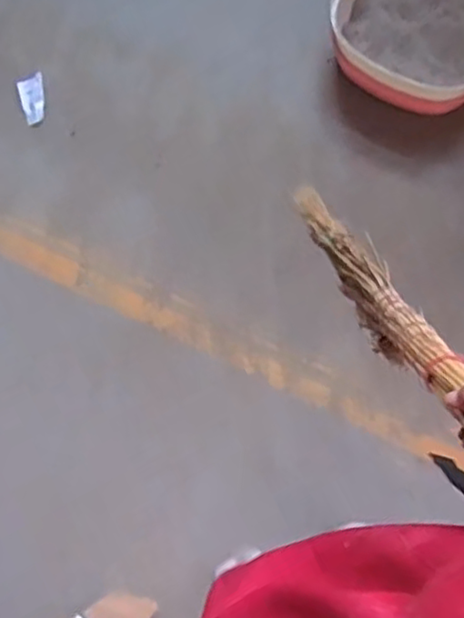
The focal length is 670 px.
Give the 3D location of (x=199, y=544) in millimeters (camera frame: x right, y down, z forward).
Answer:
(-62, 476, 1338)

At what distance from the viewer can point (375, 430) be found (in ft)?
4.496

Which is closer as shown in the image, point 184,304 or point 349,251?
point 349,251

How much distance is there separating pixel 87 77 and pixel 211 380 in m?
0.762

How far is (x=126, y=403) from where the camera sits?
4.599 feet

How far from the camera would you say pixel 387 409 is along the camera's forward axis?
137.4 centimetres

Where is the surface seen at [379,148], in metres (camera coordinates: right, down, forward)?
(0.339, -0.363, 1.524)

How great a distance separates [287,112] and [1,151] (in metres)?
0.662

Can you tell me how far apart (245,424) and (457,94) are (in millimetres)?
857

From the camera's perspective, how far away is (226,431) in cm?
137.5

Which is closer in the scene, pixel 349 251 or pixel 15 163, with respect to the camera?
pixel 349 251

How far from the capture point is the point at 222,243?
152.9 centimetres

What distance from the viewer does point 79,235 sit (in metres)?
1.504

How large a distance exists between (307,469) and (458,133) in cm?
81.5

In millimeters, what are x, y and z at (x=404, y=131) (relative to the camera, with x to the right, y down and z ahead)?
(392, -399, 1509)

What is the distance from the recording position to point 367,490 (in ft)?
4.402

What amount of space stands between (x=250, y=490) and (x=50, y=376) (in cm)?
48.3

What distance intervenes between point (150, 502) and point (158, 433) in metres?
0.138

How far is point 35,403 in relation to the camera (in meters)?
1.434

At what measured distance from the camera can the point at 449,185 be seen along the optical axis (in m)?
1.488
